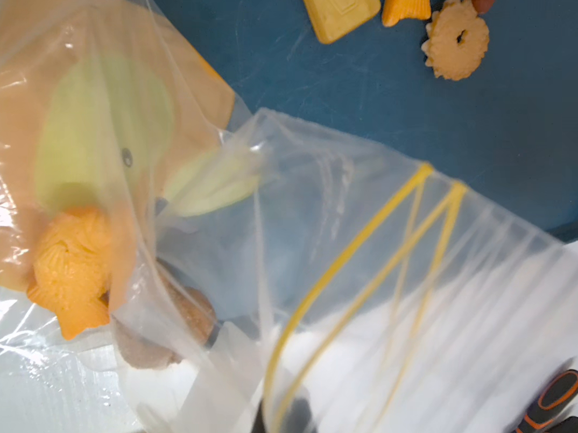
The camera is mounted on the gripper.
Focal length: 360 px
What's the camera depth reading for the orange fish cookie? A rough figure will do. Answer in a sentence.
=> It's about 15 cm away.
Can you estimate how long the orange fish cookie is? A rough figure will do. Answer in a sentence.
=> I'd put the orange fish cookie at 6 cm.
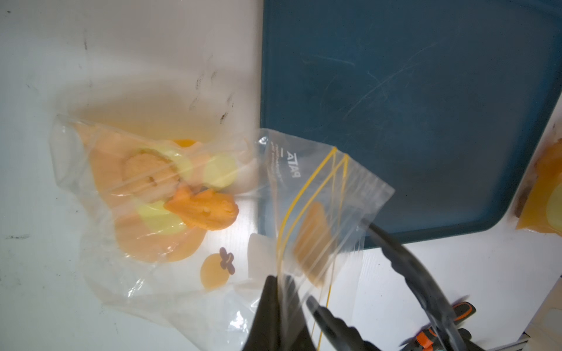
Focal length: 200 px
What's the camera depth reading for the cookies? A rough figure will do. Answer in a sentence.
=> It's about 16 cm away.
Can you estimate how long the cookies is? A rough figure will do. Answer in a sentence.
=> I'd put the cookies at 6 cm.
